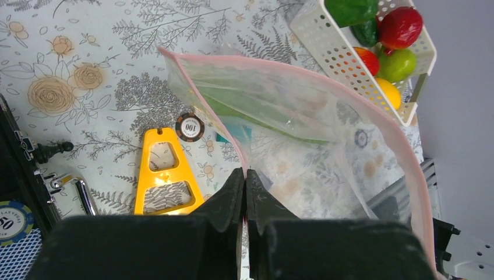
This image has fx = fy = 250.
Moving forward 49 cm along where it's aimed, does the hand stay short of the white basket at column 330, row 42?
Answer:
No
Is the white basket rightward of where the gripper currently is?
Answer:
Yes
